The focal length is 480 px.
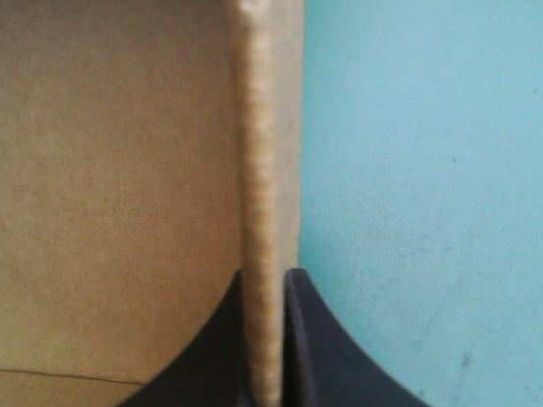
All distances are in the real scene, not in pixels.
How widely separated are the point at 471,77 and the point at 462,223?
123 millimetres

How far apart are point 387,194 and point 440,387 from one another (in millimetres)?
139

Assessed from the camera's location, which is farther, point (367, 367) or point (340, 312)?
point (340, 312)

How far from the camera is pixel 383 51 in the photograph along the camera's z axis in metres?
0.404

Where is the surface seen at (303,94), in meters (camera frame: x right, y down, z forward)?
(0.027, -0.093, 0.403)

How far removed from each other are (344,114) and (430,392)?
215 mm

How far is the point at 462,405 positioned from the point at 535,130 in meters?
0.210

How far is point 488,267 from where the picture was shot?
35.1cm

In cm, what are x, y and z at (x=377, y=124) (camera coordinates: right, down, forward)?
(8.6, -6.4, 38.8)

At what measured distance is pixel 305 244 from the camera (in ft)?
1.214

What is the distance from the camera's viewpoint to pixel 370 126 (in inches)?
15.30

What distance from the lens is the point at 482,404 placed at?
0.330 metres

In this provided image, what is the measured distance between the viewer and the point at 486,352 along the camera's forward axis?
0.337m

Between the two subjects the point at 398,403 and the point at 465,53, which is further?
the point at 465,53

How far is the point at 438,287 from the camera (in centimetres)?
35.1

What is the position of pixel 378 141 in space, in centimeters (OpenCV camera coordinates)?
(8.6, -5.0, 38.4)

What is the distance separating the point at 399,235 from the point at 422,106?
4.30 inches

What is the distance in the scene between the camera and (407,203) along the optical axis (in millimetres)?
369

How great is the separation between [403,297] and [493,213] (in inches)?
3.62

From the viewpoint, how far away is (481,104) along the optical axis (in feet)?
1.253
